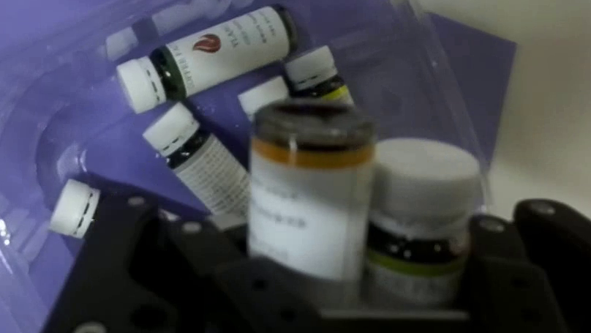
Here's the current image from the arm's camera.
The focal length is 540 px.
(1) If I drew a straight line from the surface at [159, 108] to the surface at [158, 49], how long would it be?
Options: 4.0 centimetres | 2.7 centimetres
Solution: 2.7 centimetres
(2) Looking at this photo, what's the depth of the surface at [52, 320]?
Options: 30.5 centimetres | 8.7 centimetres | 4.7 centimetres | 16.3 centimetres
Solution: 8.7 centimetres
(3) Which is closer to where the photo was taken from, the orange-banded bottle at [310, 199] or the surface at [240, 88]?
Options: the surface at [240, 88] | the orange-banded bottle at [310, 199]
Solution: the orange-banded bottle at [310, 199]
